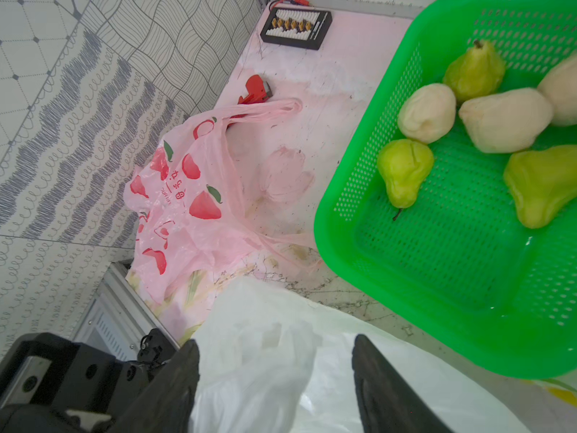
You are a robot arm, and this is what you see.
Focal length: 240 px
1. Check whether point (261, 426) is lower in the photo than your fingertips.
yes
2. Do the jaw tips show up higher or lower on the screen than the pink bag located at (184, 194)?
lower
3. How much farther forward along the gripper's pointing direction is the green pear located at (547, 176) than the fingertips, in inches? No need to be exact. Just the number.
7
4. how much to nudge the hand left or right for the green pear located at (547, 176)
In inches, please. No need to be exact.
right by 11
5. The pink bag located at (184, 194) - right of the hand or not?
no
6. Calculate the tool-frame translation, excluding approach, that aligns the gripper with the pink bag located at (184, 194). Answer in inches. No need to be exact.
left by 6 and down by 3
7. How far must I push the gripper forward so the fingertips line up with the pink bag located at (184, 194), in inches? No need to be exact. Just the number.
12
